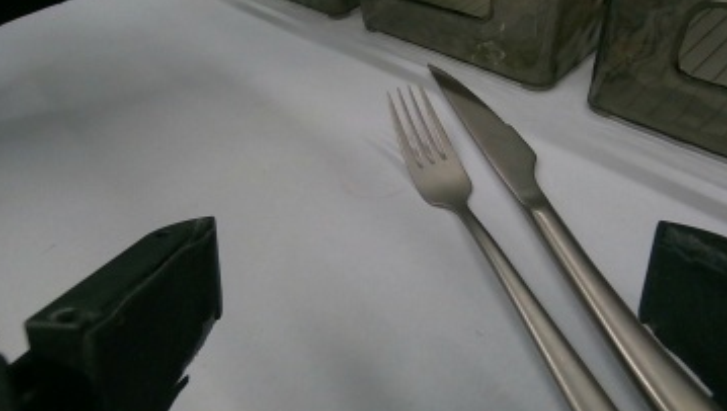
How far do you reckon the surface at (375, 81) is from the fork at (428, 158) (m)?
0.078m
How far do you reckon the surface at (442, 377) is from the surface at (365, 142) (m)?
0.124m
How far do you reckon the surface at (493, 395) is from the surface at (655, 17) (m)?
0.153m
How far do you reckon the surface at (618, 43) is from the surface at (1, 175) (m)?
0.349m
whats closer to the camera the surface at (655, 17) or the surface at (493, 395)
The surface at (493, 395)
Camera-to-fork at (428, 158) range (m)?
0.207m
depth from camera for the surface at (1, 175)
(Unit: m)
0.279m
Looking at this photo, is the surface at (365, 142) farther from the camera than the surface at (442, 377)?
Yes
